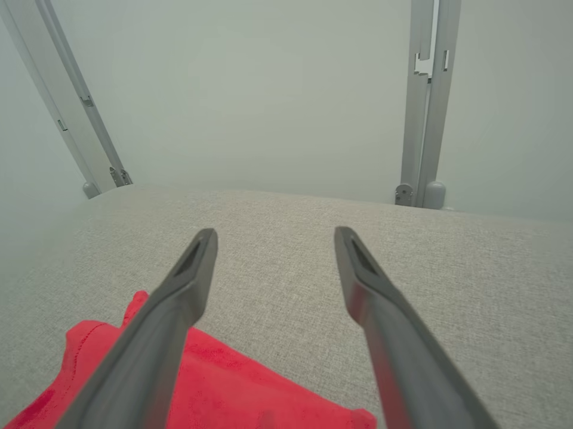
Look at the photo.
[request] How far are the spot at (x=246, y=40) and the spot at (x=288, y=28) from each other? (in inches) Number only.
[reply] 3.5
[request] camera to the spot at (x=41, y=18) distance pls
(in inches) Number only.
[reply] 26.0
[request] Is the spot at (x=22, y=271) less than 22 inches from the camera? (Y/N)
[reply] Y
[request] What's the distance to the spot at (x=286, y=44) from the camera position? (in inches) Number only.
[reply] 21.2
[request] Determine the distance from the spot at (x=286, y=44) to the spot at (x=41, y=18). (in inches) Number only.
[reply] 25.6
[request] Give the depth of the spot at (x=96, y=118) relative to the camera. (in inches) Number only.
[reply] 32.5
